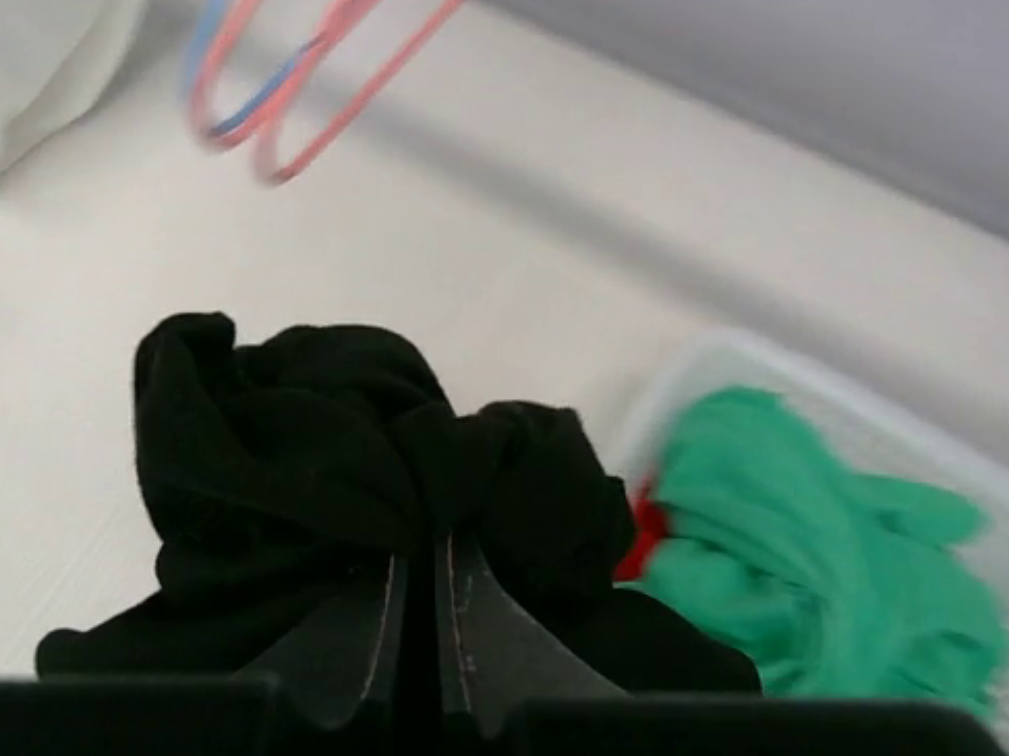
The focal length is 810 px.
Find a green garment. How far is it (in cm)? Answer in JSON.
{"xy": [815, 566], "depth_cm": 37.7}
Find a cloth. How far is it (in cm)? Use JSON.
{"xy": [299, 454], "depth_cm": 13.3}
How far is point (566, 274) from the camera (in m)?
0.61
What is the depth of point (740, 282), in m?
0.62
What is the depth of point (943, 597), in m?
0.42
